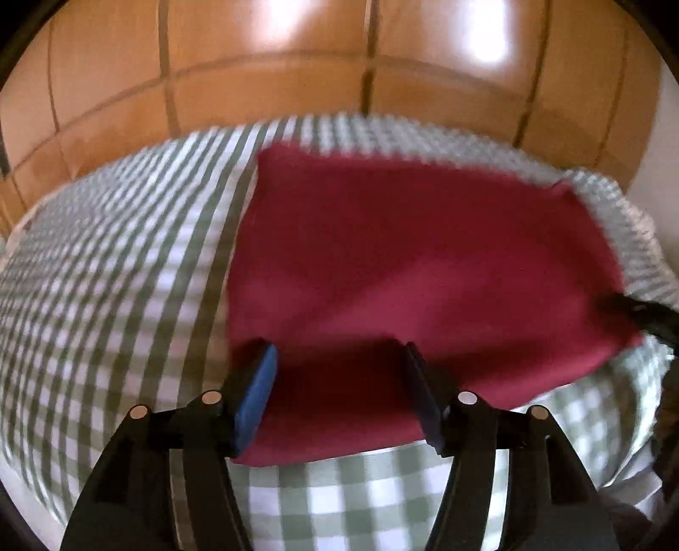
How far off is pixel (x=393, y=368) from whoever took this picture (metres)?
0.11 m.

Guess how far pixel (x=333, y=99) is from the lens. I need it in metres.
0.36 m.

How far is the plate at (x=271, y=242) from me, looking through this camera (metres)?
I'd need a view that shows the plate, and this one doesn't.

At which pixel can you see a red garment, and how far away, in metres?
(x=403, y=263), 0.13 m

